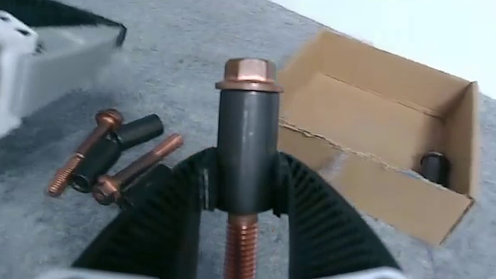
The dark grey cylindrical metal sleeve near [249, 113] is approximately 1.8 cm in width.
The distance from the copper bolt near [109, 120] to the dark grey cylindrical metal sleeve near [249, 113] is 20.9 cm.
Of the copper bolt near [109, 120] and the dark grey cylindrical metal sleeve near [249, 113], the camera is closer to the dark grey cylindrical metal sleeve.
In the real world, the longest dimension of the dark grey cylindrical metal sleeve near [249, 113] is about 3.6 cm.
